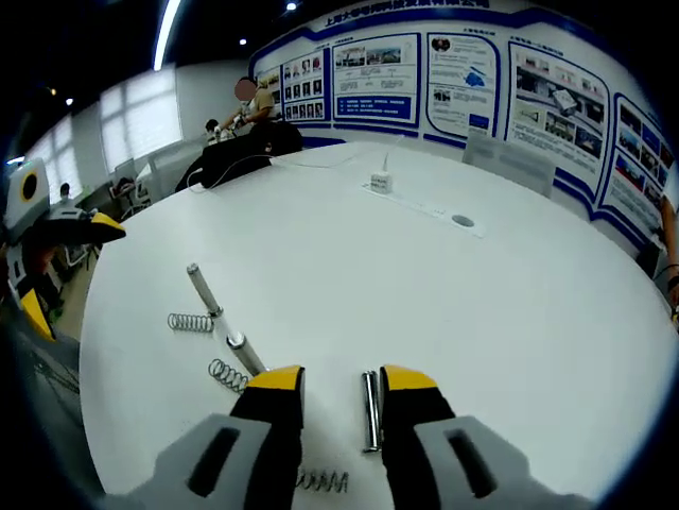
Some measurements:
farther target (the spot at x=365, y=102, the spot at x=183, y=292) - the spot at x=365, y=102
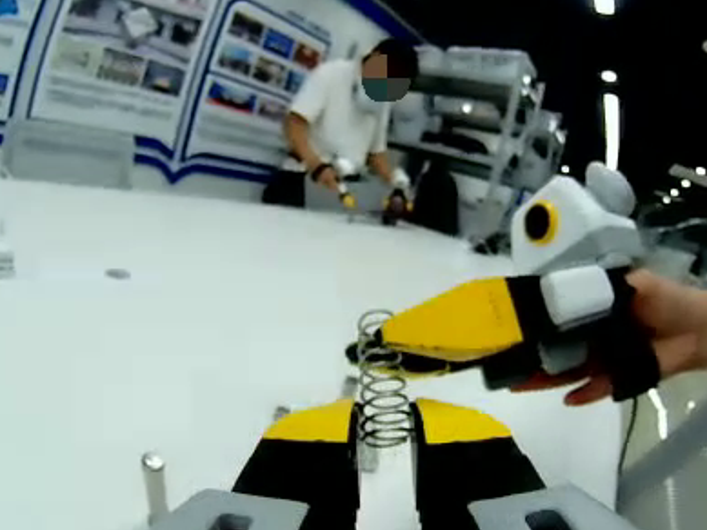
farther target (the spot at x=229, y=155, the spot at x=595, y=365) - the spot at x=229, y=155
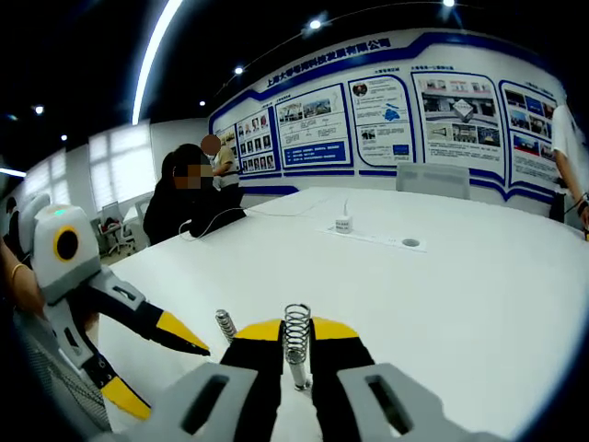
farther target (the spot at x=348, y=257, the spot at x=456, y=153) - the spot at x=456, y=153
